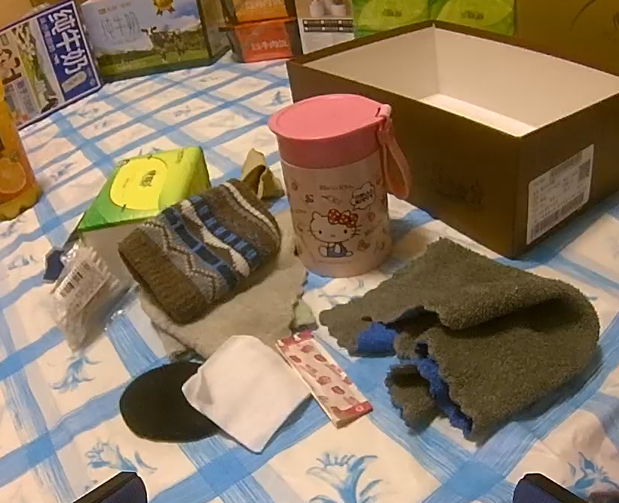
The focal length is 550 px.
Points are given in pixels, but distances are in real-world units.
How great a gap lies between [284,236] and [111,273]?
0.561ft

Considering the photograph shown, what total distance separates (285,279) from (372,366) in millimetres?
124

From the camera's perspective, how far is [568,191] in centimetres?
48.2

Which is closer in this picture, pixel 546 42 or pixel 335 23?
pixel 546 42

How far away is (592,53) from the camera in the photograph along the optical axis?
0.631 metres

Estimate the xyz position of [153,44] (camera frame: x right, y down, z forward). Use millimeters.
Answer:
(-334, -455, 1136)

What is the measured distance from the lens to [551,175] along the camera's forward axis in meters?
0.454

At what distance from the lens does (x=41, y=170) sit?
33.95 inches

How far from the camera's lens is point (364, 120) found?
17.27 inches

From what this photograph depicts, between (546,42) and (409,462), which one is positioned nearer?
(409,462)

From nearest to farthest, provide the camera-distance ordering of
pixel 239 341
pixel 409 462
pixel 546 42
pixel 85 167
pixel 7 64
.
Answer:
1. pixel 409 462
2. pixel 239 341
3. pixel 546 42
4. pixel 85 167
5. pixel 7 64

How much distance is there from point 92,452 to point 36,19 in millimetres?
1008

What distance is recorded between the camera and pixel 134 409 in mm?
404

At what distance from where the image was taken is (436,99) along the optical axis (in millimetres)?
793

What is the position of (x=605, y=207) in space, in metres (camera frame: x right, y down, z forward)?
(0.301, -0.054, 0.524)

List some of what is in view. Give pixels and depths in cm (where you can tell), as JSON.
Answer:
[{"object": "pink-lidded Hello Kitty cup", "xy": [335, 184], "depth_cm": 45.0}, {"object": "pale grey cloth", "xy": [241, 312], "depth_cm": 45.1}, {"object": "brown knitted hat", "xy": [200, 252], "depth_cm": 46.8}, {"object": "open brown box", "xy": [482, 124]}, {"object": "folded white cloth", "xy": [245, 391], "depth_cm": 38.7}]

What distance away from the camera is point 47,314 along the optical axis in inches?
20.92

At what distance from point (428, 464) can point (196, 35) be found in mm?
1019
